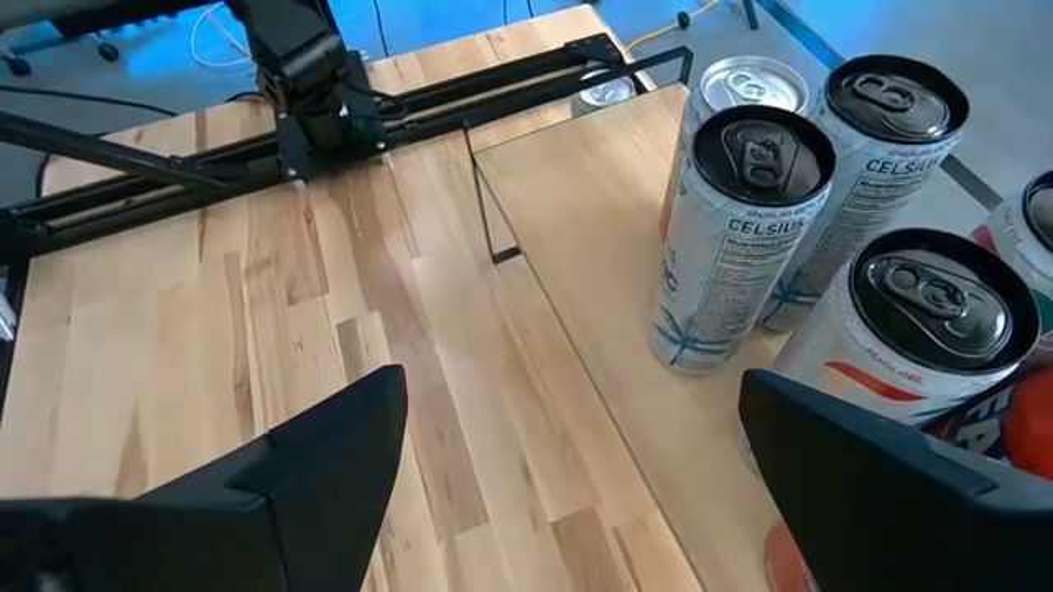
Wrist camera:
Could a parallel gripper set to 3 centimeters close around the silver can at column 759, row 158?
no
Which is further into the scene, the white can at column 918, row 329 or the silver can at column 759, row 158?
The silver can is further away.
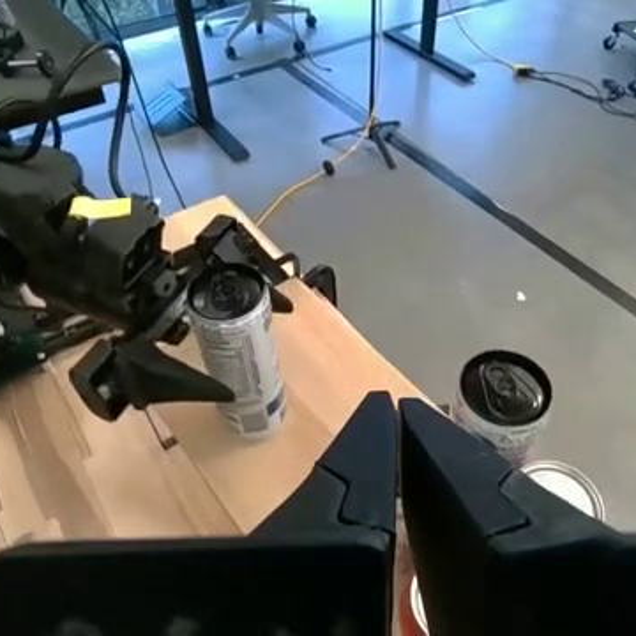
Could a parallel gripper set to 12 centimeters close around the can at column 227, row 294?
yes
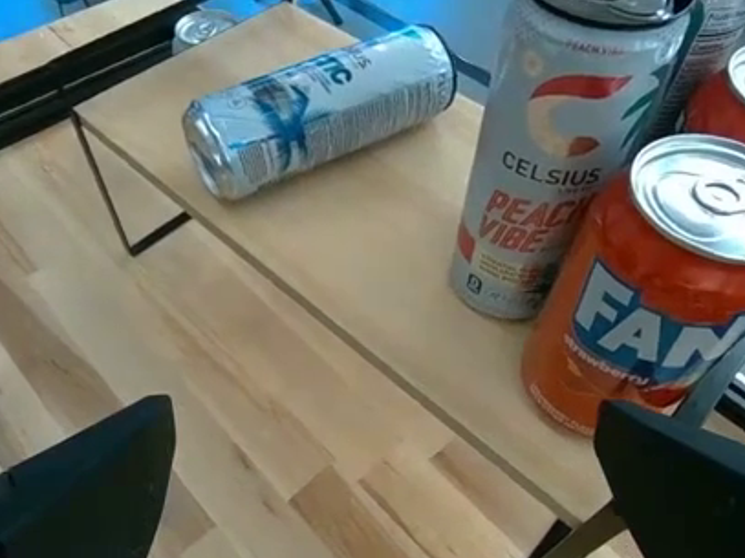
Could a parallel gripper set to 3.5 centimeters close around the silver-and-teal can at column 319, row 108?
no
